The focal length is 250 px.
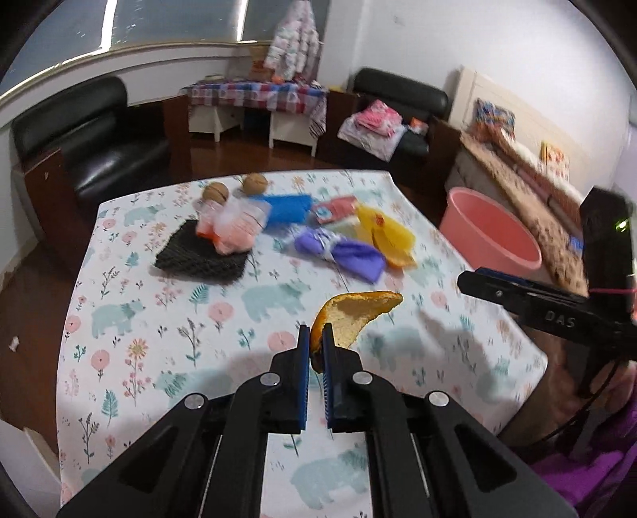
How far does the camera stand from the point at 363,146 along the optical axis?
4.653 feet

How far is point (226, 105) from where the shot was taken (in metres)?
1.63

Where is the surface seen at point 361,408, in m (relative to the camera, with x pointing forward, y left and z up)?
(0.069, -0.014, -0.044)

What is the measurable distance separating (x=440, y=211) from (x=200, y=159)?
169.5cm

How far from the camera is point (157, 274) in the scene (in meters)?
0.22

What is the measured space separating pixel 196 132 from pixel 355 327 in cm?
242.0

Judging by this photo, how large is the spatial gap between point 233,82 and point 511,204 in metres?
2.02

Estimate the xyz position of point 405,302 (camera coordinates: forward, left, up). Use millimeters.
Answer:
(245, -94, -34)

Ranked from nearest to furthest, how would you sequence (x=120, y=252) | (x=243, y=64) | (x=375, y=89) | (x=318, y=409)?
(x=318, y=409) < (x=120, y=252) < (x=375, y=89) < (x=243, y=64)

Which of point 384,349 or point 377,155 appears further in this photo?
point 377,155

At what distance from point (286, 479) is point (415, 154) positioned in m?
1.67

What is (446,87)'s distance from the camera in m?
1.46

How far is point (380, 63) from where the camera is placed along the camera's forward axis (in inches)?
59.38

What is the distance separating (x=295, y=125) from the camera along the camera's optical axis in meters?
1.56

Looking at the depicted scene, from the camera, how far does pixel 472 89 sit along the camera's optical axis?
4.226 feet

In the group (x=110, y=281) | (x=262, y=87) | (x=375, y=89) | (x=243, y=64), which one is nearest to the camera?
(x=110, y=281)

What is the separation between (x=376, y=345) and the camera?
8.09 inches

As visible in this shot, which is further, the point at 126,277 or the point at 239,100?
the point at 239,100

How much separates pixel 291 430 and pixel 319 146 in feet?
5.81

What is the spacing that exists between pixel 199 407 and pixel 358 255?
221 mm

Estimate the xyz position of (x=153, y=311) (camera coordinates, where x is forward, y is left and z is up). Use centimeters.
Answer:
(18.9, 15.1, -3.8)

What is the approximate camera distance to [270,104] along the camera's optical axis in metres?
1.43

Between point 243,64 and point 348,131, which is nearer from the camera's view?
point 348,131
